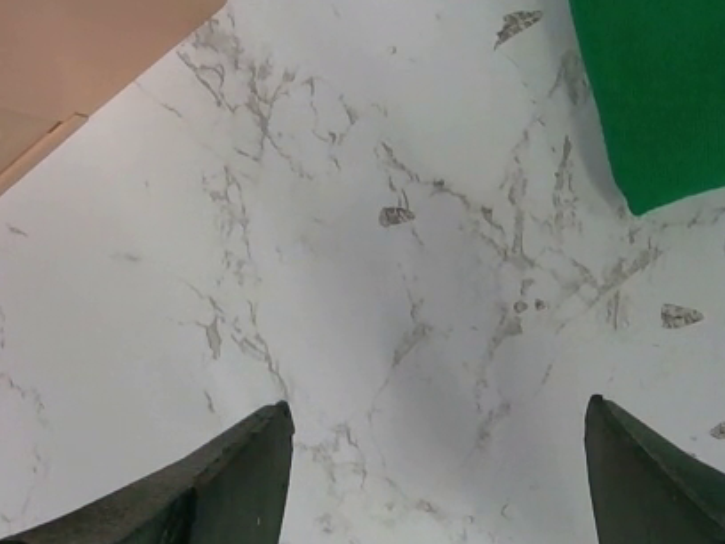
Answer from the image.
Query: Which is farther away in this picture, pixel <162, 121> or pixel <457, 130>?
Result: pixel <162, 121>
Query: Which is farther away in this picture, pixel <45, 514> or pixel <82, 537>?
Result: pixel <45, 514>
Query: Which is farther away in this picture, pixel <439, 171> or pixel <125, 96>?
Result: pixel <125, 96>
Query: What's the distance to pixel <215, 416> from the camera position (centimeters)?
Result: 23.2cm
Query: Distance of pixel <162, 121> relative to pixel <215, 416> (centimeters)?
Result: 9.6cm
